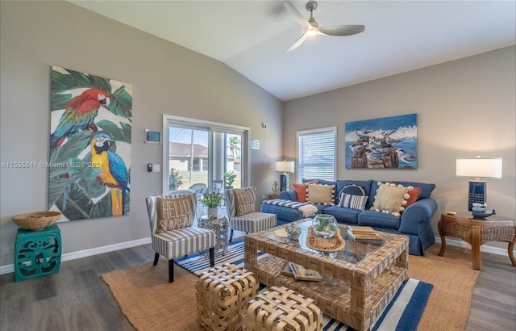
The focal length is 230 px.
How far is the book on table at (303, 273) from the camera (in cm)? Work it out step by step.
Edges: (288, 265), (322, 278)
Real size ≈ 33.3 cm
Apparent size = sqrt((322 - 288)^2 + (278 - 265)^2) = 36 px
Depth = focal length * real size / apparent size = 230 * 33.3 / 36 = 212.7 cm
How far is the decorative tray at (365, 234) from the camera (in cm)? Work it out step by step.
Edges: (350, 233), (379, 234)
Real size ≈ 30.1 cm
Apparent size = sqrt((379 - 350)^2 + (234 - 233)^2) = 29 px
Depth = focal length * real size / apparent size = 230 * 30.1 / 29 = 238.7 cm
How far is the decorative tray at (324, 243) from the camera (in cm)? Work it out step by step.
Edges: (306, 239), (345, 241)
Real size ≈ 36.4 cm
Apparent size = sqrt((345 - 306)^2 + (241 - 239)^2) = 39 px
Depth = focal length * real size / apparent size = 230 * 36.4 / 39 = 214.7 cm
